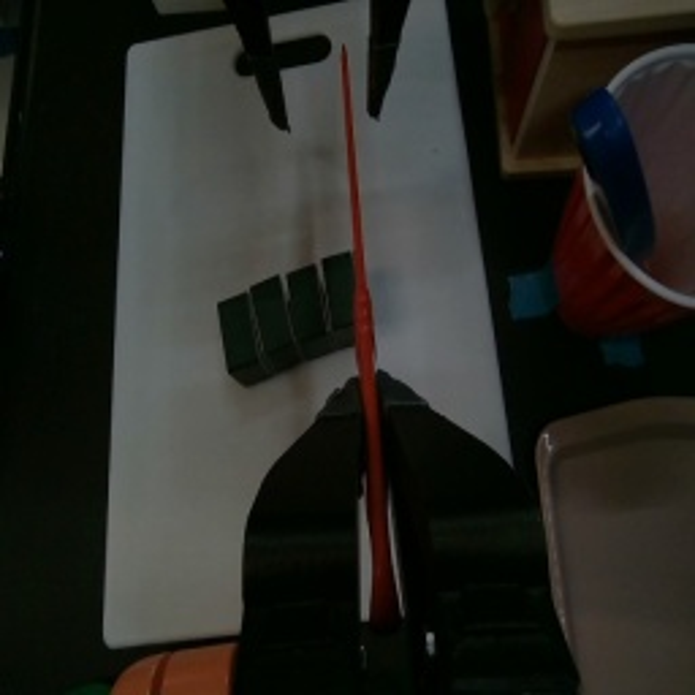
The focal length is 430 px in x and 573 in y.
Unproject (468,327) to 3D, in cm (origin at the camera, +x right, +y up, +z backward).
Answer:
(7.9, 1.1, -28.6)

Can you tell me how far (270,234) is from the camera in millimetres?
309

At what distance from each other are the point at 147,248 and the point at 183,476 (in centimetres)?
13.2

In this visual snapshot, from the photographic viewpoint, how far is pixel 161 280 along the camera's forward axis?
31.1 centimetres

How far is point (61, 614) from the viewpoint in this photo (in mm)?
269

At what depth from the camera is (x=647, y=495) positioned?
0.248 m

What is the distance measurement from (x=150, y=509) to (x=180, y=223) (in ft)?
0.509

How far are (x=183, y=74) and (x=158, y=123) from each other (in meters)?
0.038

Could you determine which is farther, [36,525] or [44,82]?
[44,82]

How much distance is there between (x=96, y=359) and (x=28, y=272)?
85 millimetres

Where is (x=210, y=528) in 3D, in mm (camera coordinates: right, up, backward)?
(-90, -87, -273)

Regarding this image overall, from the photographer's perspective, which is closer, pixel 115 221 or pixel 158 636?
pixel 158 636

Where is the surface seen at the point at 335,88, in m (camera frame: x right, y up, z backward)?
(-0.012, 0.152, -0.329)

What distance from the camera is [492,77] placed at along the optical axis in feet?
1.025

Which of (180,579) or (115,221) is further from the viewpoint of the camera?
(115,221)

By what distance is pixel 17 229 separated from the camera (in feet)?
1.096

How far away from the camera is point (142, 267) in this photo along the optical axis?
12.39 inches

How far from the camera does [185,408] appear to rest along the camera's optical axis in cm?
29.0

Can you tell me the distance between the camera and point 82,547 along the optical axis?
0.276 meters

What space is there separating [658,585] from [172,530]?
292 millimetres

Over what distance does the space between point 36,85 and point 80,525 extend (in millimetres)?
286
